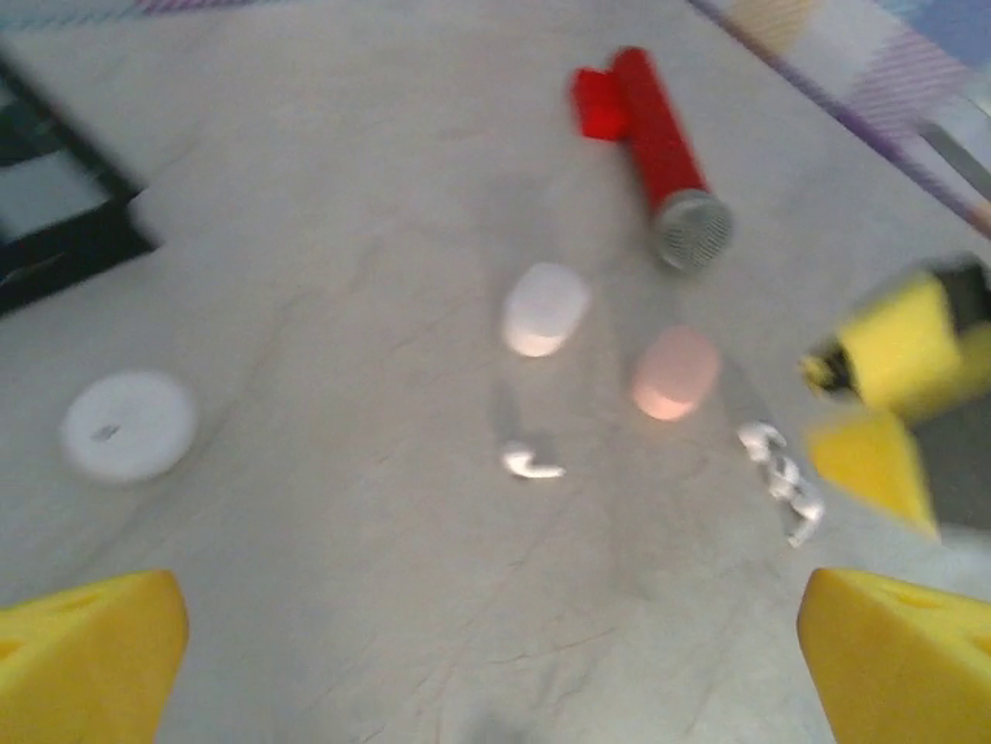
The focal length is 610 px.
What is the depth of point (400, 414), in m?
0.306
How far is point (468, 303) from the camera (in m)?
0.356
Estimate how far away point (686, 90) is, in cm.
56.7
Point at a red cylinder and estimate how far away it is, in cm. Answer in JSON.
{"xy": [658, 148], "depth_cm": 43.9}
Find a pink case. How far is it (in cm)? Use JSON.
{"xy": [675, 372], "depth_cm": 33.4}
